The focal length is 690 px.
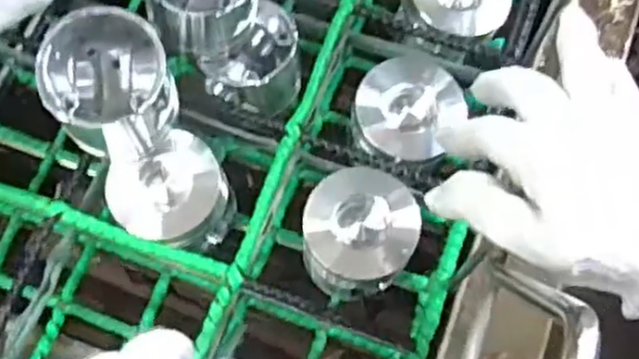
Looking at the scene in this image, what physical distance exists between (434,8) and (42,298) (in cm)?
43.2

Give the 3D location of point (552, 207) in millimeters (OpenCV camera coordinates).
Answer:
(120, 15, 354)

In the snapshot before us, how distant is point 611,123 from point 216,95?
0.356 metres

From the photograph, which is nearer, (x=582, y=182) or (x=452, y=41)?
(x=582, y=182)

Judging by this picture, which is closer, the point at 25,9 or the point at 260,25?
the point at 25,9

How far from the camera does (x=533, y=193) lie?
14.28 inches

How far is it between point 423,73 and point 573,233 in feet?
0.918

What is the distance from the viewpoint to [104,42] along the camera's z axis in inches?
21.94

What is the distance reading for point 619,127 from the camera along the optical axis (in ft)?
1.260

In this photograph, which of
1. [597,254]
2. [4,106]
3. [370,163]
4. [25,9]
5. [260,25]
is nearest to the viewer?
[597,254]

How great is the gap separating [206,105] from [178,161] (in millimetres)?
64

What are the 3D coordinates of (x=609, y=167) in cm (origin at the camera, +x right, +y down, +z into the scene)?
(15.3, -0.6, 36.3)

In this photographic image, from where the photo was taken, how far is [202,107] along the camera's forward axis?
0.623 m

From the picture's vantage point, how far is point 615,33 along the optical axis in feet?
2.254

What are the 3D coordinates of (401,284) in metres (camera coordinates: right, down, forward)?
(0.075, 0.097, 0.633)

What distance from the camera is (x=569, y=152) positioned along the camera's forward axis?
37.1cm

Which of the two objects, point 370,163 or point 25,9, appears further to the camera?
point 370,163

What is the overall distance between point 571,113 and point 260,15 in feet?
1.104

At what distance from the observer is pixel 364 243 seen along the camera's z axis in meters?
0.573

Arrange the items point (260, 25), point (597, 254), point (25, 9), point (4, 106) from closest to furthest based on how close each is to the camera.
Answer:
point (597, 254)
point (25, 9)
point (260, 25)
point (4, 106)

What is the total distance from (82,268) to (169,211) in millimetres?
118

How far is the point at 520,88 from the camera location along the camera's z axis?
398 millimetres

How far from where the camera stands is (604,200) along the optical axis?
1.151 feet
